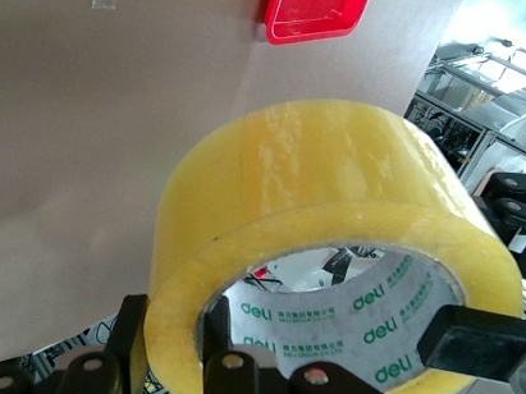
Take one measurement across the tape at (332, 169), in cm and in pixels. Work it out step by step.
True span ≈ 9.3 cm
Opposite edges: (154, 254), (510, 254)
Apparent span = 510 - 154 = 356 px
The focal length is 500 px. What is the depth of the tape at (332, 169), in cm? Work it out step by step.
Depth = focal length × true span / apparent span = 500 × 9.3 / 356 = 13.1 cm
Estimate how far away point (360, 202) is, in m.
0.113
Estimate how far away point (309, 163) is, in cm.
12.3
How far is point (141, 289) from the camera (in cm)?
100.2
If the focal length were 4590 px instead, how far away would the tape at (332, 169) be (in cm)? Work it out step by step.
Depth = focal length × true span / apparent span = 4590 × 9.3 / 356 = 119.9 cm
